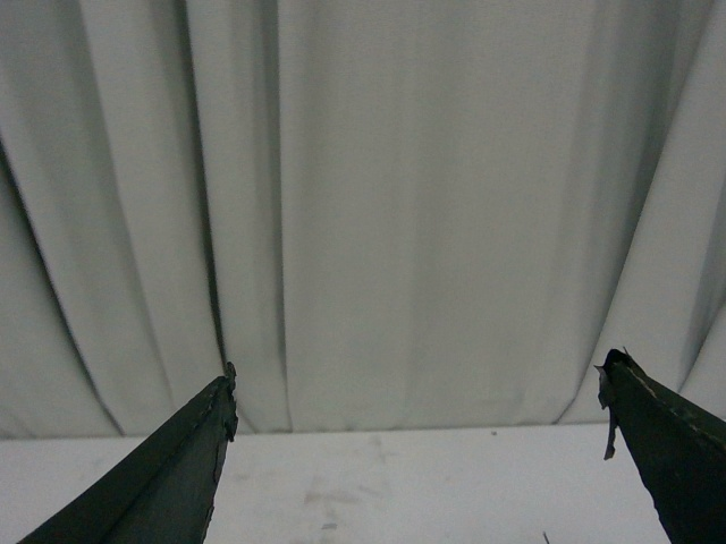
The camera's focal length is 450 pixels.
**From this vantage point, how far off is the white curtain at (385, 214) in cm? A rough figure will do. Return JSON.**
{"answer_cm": 42}

